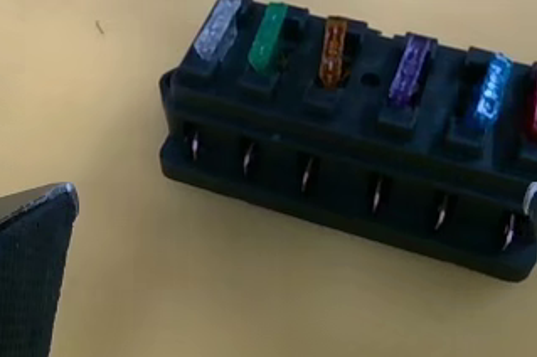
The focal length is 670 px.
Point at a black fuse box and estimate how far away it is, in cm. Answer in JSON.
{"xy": [411, 179], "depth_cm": 14.3}
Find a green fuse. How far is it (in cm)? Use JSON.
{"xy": [265, 46], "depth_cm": 15.4}
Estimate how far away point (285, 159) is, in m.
0.156
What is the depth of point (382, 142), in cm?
14.2
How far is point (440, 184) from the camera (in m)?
0.141
